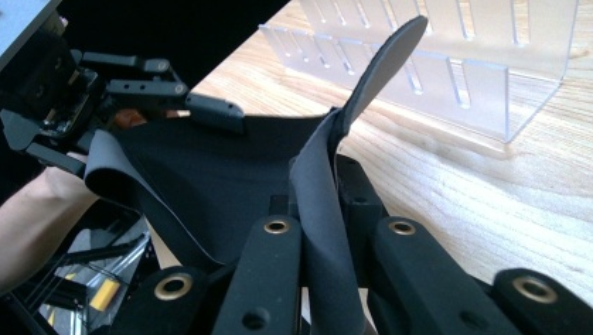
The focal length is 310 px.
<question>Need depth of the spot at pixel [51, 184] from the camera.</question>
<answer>280 millimetres</answer>
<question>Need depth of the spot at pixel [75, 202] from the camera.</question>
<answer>294 millimetres</answer>
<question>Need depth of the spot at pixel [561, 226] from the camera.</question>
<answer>169 millimetres</answer>
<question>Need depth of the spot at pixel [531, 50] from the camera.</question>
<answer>216 millimetres</answer>
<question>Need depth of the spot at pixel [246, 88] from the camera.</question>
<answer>438 millimetres</answer>
